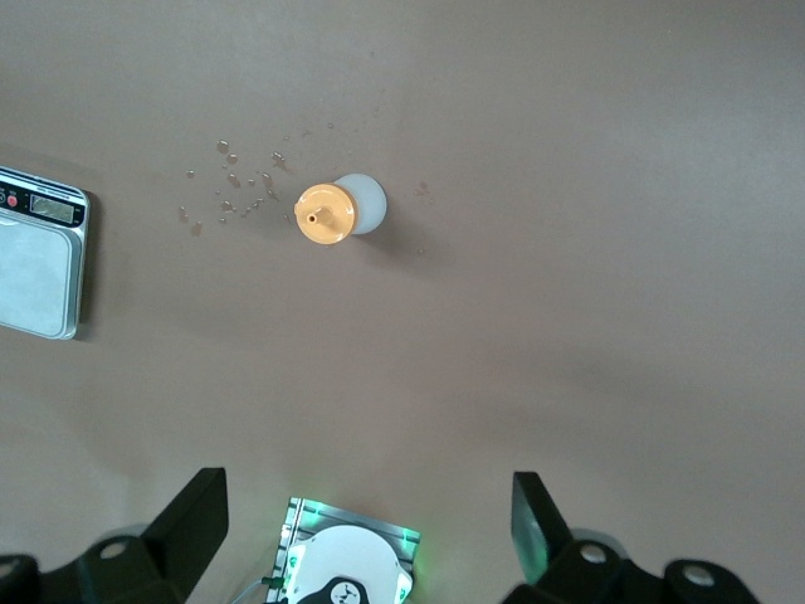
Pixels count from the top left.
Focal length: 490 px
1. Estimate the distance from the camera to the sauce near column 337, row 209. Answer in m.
0.428 m
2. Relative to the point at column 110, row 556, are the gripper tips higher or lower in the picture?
Higher
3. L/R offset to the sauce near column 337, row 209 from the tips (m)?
Left 0.046 m
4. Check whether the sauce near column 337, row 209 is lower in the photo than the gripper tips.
No
